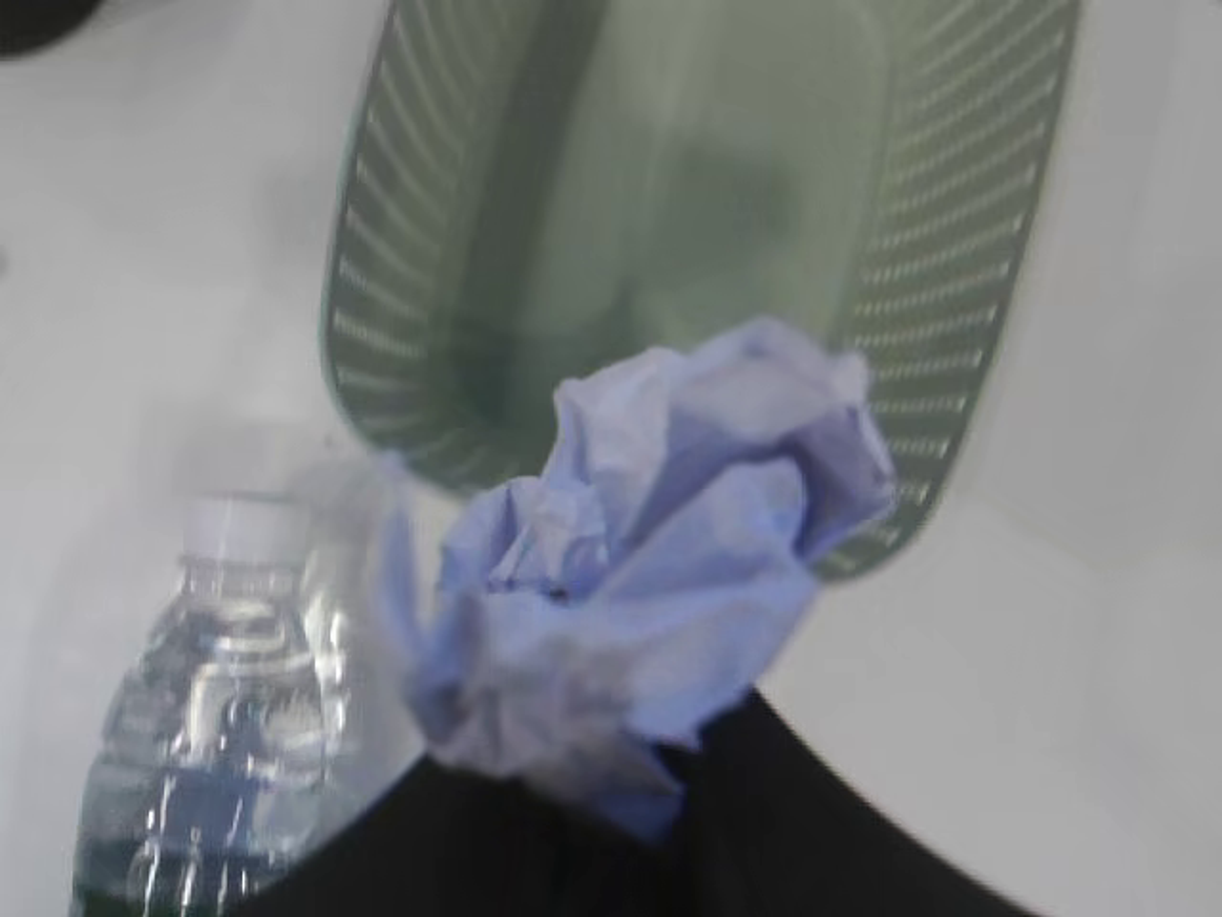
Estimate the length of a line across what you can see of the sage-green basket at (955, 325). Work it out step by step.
Physical size: about 15.3 cm
Opposite edges: (349, 149), (1009, 303)
Apparent size = sqrt((1009 - 349)^2 + (303 - 149)^2) = 678 px
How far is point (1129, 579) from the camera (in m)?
0.309
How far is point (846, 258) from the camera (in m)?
0.302
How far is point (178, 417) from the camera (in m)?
0.288
